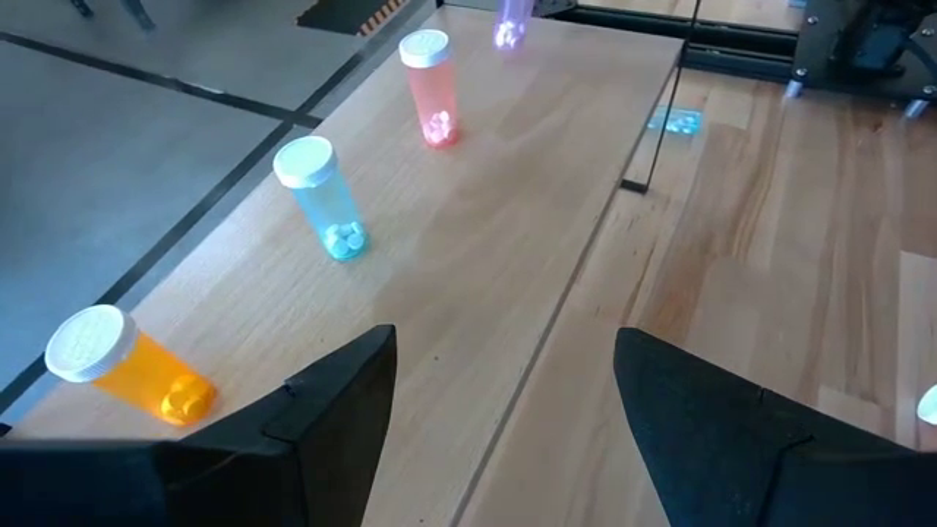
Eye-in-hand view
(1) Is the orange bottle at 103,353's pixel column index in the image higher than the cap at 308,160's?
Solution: no
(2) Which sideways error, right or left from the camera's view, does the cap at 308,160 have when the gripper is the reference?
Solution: left
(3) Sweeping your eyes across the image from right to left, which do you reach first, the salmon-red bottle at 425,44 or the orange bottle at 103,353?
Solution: the salmon-red bottle
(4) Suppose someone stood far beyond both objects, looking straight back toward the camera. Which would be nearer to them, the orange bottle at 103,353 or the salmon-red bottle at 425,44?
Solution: the salmon-red bottle
